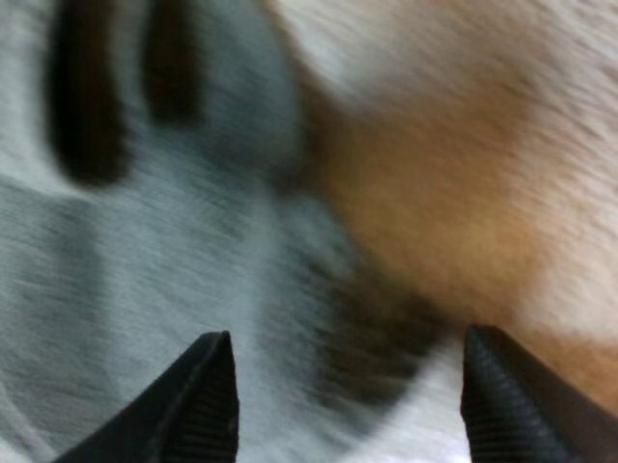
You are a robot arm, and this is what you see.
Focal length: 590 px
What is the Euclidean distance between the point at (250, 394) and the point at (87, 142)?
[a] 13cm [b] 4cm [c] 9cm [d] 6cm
c
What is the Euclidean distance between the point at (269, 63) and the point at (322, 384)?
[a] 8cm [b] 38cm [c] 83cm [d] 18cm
a
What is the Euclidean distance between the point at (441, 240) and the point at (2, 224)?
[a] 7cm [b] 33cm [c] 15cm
c
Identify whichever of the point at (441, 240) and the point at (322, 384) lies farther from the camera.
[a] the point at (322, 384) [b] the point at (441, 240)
a
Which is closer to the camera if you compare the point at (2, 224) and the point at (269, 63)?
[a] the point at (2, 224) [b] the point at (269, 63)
b
